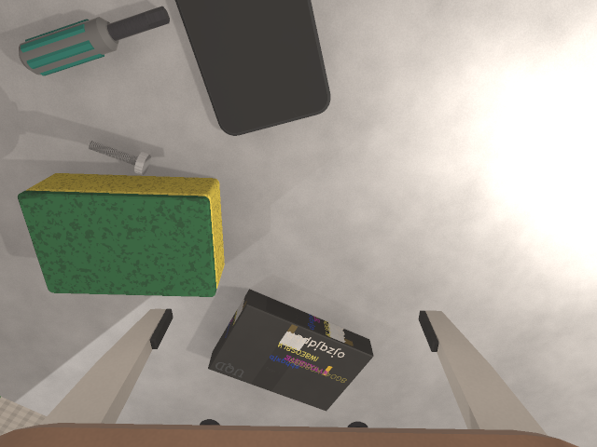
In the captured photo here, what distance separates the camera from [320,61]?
0.210 metres

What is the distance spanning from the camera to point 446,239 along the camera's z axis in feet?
0.891

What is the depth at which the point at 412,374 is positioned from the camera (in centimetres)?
33.5

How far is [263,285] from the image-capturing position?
0.289 m

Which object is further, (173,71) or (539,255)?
(539,255)

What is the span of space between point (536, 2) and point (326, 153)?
0.463 feet

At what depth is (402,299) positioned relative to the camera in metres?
0.296

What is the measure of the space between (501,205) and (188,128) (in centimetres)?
21.8

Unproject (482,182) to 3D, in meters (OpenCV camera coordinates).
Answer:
(0.125, -0.028, 0.252)

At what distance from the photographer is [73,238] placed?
226 millimetres

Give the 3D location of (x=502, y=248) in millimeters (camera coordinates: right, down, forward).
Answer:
(151, 18, 275)

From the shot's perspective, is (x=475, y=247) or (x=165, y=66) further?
(x=475, y=247)

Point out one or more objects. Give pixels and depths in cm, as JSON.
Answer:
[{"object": "sponge", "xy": [127, 234], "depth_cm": 22.5}, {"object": "bolt", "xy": [123, 156], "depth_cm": 23.2}, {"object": "box", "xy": [289, 352], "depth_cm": 29.4}, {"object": "screwdriver", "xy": [84, 41], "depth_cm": 19.5}]

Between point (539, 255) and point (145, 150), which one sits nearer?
point (145, 150)

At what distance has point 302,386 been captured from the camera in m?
0.312

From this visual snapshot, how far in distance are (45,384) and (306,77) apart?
0.352 metres

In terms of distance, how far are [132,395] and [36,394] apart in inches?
3.48

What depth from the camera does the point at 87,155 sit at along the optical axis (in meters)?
0.242
